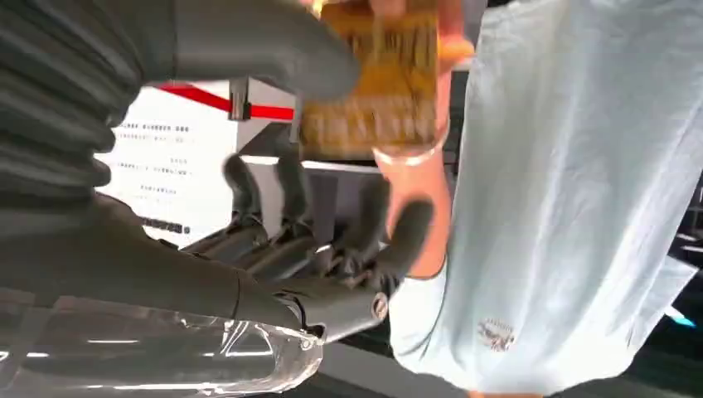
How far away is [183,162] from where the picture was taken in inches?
123.73

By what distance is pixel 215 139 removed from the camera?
310.3 centimetres

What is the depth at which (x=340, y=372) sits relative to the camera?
349.6cm

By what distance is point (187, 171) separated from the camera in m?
3.13

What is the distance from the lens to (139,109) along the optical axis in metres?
3.23

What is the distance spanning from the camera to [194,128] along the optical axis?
10.288ft

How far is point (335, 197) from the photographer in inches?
159.90

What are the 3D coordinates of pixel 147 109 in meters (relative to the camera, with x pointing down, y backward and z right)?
(-0.830, -3.216, -1.843)

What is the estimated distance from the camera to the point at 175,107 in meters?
3.17

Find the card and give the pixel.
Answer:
(372,83)
